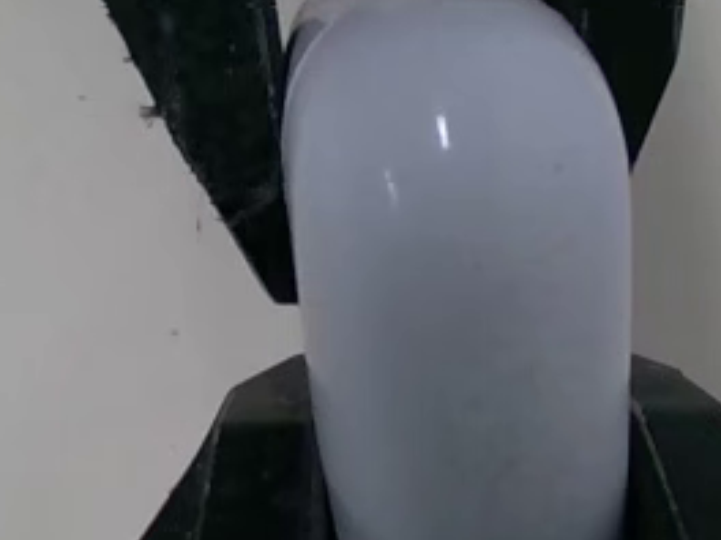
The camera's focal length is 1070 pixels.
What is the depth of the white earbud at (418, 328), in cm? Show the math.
Real size ~ 2.0 cm
Edge pixels: (304, 328), (626, 328)
Apparent size = 626 - 304 = 322 px
Distance = focal length * real size / apparent size = 1070 * 2.0 / 322 = 6.6 cm
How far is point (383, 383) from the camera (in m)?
0.064
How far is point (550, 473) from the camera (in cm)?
6.6
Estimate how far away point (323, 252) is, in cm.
6.6
